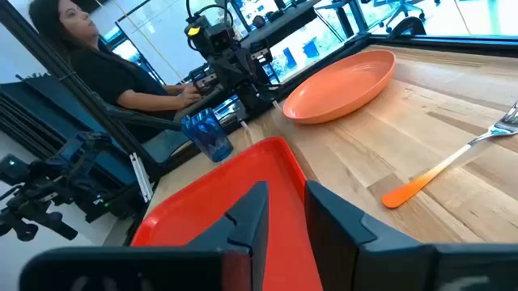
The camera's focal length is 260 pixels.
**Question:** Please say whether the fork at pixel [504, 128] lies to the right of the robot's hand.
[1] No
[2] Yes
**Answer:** [2]

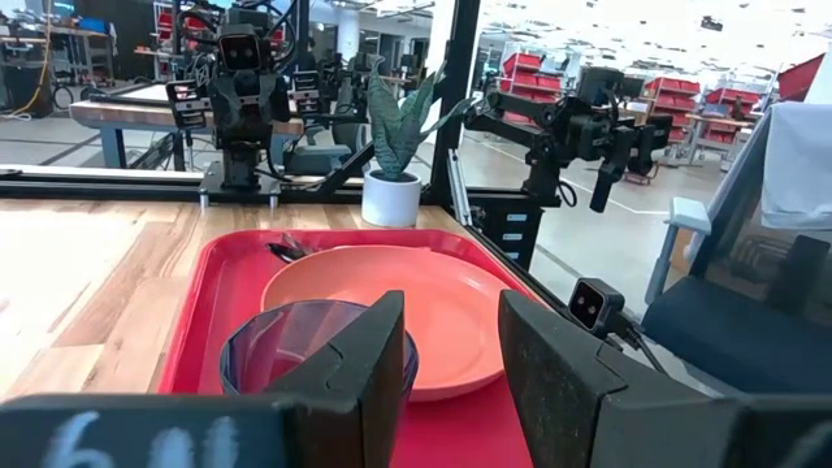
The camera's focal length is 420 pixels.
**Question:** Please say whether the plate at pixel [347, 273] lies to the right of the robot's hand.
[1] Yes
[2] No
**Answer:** [2]

